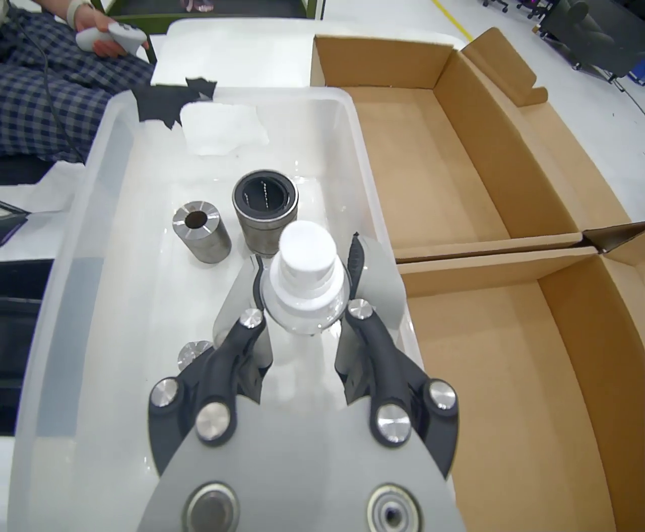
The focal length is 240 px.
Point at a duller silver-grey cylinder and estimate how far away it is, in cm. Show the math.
Pixel: (201, 229)
Edges: (182, 205), (226, 257)
Apparent size = √((226 - 182)² + (257 - 205)²) = 68 px
Physical size ≈ 6.0 cm
Depth = focal length × physical size / apparent size = 240 × 6.0 / 68 = 21.2 cm
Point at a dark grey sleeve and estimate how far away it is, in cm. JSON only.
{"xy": [265, 200], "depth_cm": 21.6}
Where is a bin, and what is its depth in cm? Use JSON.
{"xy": [363, 150], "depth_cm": 18.1}
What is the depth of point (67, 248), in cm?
13.0
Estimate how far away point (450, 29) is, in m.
1.97
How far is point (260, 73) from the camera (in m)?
0.37
